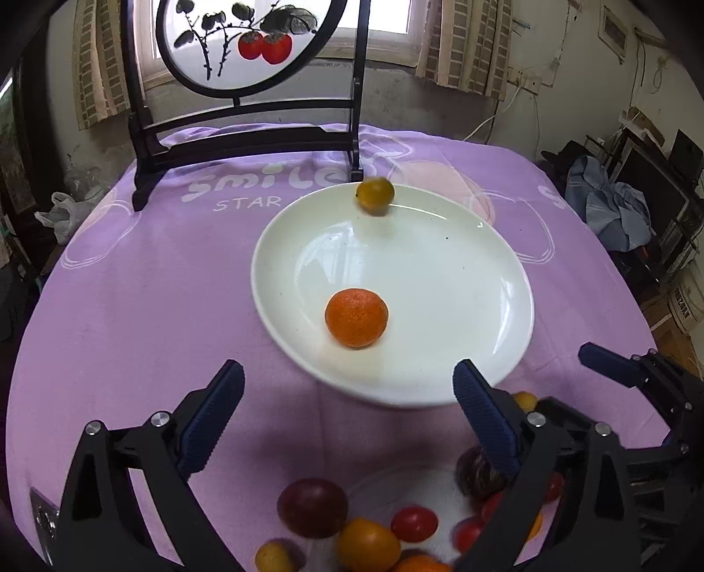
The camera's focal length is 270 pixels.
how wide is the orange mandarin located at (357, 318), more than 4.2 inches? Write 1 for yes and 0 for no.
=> 0
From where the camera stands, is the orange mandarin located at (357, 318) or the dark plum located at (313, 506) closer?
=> The dark plum
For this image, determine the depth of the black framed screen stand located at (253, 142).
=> 13.7 inches
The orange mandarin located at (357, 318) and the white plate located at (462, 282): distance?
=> 5.2 inches
